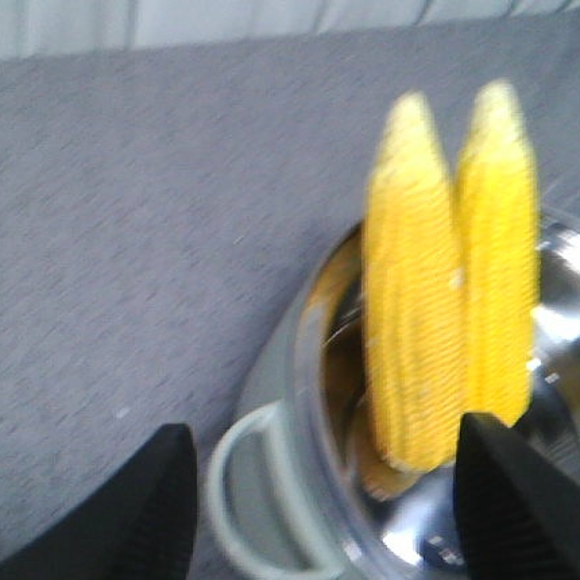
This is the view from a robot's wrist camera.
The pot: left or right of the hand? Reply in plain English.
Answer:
To line up with the pot, the gripper must shift right.
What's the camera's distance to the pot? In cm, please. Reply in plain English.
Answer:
The pot lies at roughly 24.7 cm from the camera.
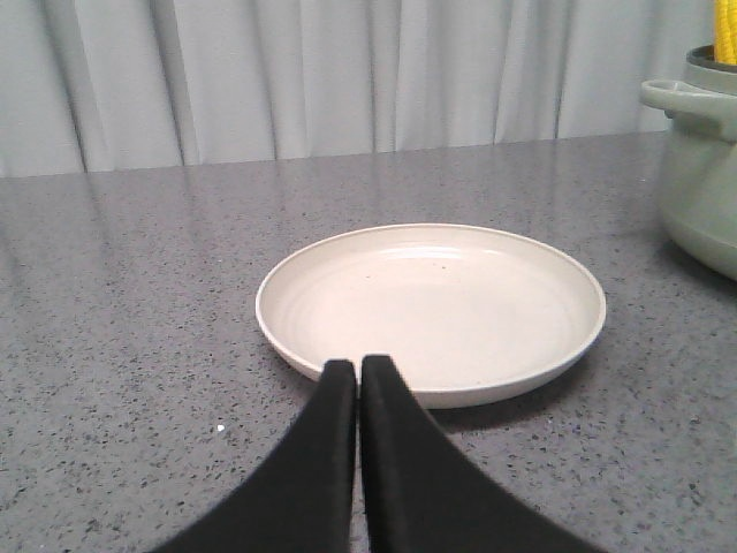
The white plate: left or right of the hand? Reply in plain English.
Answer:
To line up with the white plate, the gripper must shift right.
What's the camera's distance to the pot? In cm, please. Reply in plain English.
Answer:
The pot lies at roughly 35.3 cm from the camera.
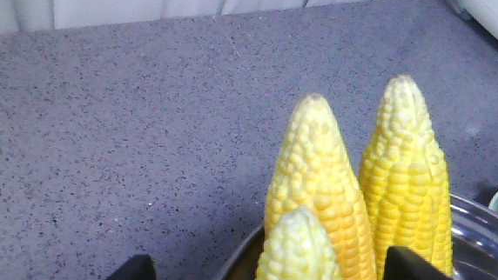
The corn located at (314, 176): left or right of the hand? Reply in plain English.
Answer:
To line up with the corn located at (314, 176), the gripper must shift right.
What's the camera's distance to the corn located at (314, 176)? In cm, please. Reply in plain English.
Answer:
The corn located at (314, 176) lies at roughly 15.1 cm from the camera.
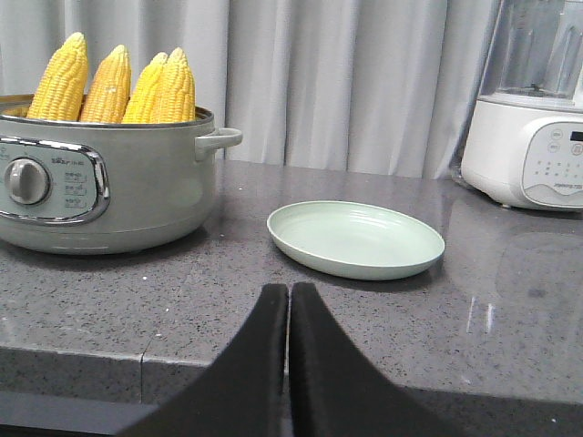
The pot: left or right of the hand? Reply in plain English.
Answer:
To line up with the pot, the gripper must shift left.
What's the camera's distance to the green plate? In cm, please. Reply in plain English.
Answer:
The green plate lies at roughly 53.9 cm from the camera.
